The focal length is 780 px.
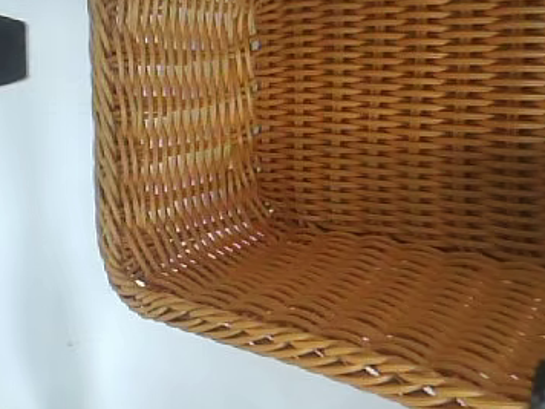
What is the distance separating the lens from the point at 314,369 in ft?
0.932

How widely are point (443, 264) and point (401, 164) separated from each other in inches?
1.86

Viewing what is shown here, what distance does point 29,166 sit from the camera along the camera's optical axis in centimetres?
56.9

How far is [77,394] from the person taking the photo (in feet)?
1.825

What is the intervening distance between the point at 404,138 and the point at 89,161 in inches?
9.88

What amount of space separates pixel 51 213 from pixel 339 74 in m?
0.280

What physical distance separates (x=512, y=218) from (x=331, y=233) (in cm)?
9.1

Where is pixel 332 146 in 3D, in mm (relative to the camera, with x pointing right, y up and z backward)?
(28, 27, -369)

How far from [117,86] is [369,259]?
5.56 inches

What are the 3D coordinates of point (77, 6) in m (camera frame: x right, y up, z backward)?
(-0.126, 0.128, -0.503)

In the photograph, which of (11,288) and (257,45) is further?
(11,288)

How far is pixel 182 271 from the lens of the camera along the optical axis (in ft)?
1.222

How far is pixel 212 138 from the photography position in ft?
1.298

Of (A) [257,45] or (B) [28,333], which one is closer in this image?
(A) [257,45]

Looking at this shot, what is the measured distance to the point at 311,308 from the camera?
0.316 m

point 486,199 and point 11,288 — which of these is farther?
point 11,288

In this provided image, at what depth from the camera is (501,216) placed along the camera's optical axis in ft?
1.034

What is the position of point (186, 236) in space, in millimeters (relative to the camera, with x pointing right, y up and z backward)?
(-43, -16, -388)

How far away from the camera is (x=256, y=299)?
1.092 feet

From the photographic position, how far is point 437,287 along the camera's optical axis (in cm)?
31.2

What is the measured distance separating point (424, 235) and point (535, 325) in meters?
0.075

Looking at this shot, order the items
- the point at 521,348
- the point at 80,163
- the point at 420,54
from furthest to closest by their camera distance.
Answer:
the point at 80,163
the point at 420,54
the point at 521,348

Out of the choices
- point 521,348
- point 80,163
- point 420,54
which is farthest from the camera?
point 80,163
